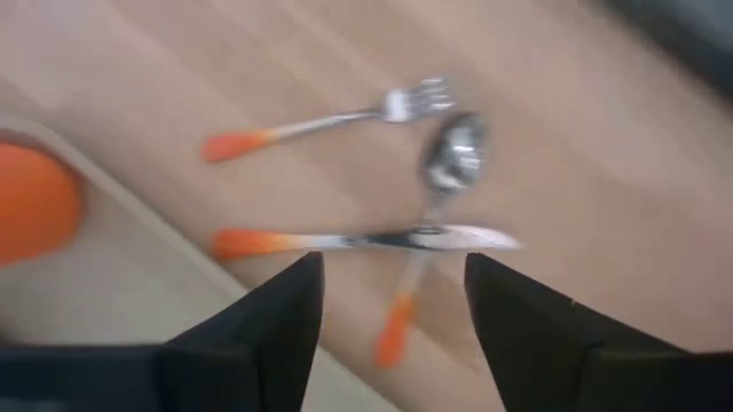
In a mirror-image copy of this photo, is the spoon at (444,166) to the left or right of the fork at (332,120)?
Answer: Left.
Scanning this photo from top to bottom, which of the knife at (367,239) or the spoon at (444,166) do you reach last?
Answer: The knife.
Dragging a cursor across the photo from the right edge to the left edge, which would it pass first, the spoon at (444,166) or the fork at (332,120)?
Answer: The spoon.
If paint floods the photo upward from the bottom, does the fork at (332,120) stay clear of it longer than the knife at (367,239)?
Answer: Yes.
